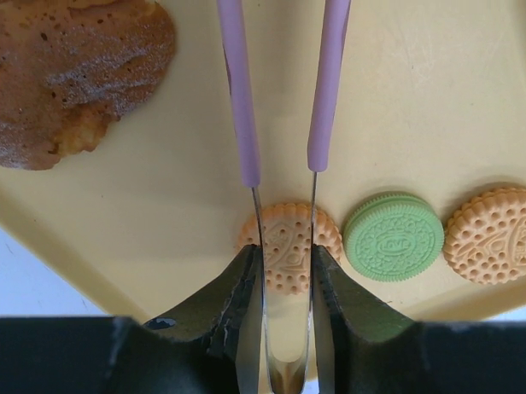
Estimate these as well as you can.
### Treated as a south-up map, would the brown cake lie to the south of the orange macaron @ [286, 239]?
yes

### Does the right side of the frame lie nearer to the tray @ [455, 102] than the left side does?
yes

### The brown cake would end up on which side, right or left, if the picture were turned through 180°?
right

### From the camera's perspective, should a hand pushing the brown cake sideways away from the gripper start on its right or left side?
right

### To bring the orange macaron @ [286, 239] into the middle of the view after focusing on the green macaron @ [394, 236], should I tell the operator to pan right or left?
left

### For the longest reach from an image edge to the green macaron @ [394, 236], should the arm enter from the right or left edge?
left

